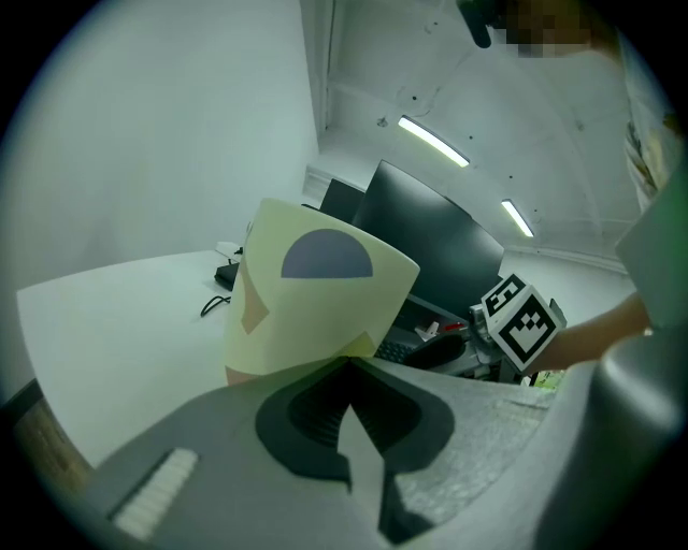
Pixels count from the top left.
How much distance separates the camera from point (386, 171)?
Close to 15.0 inches.
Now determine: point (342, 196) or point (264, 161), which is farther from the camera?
That's point (264, 161).
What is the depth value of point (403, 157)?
Approximately 111.2 inches.
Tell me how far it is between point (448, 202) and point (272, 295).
Somewhere around 20.4 inches.
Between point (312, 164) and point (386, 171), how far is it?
I'd say 119.8 inches.
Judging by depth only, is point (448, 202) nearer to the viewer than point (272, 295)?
Nope.
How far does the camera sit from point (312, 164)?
The camera is 106.1 inches from point (312, 164).
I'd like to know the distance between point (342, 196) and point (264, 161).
Roughly 53.8 inches.
